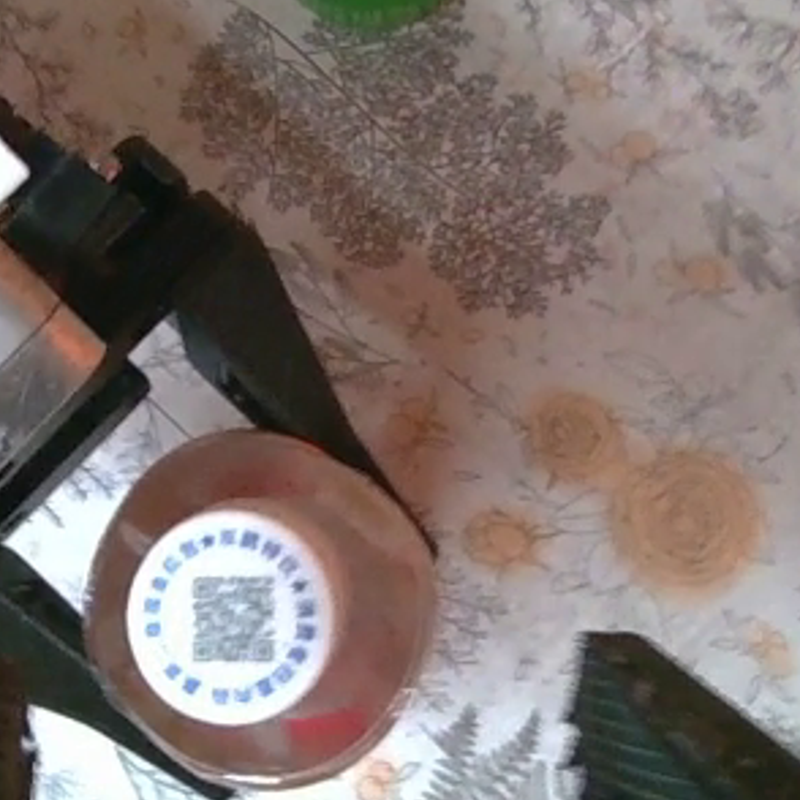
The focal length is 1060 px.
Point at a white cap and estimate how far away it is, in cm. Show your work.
Location: (229, 597)
Edges: (155, 543), (305, 693)
Apparent size = √((305 - 155)² + (693 - 543)²) = 212 px
Real size ≈ 2.9 cm
Distance from the camera = focal length × real size / apparent size = 1060 × 2.9 / 212 = 14.5 cm
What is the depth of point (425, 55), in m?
0.363
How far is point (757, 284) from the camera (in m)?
0.334
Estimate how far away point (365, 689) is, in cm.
18.2
